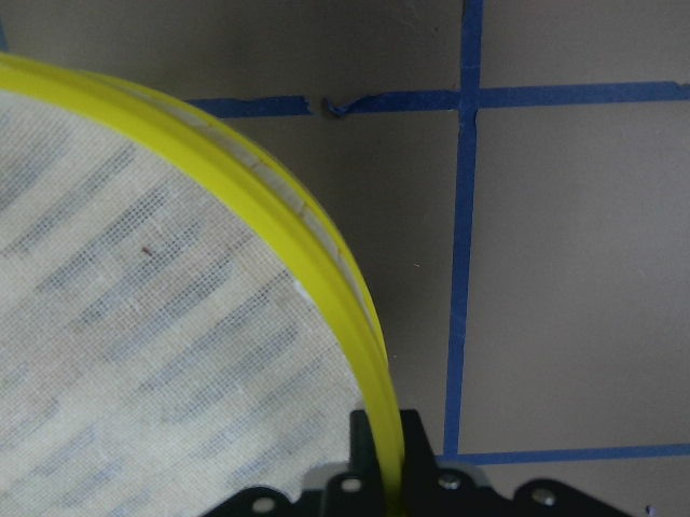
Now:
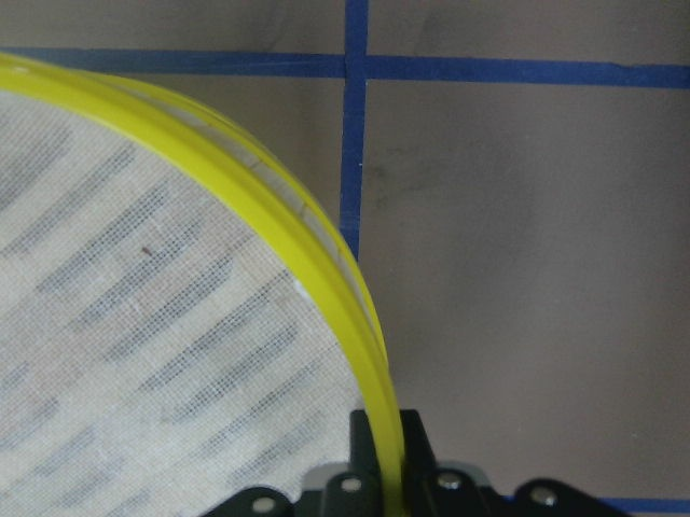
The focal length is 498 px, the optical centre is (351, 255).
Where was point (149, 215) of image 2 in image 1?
moved
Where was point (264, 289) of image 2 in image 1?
moved
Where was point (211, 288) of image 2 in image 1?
moved
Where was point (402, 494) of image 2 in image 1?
on the gripper
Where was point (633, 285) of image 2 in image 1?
hidden
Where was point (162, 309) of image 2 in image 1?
moved
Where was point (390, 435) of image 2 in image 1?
moved
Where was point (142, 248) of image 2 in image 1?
moved
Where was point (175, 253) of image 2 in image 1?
moved
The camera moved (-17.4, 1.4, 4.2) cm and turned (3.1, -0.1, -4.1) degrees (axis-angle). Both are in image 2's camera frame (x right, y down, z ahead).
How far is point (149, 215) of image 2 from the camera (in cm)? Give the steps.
Match in image 1: it moved, so can't triangulate
Estimated depth ~ 13.6 cm
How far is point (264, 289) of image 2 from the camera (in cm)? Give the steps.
Match in image 1: it moved, so can't triangulate
Estimated depth ~ 14.4 cm
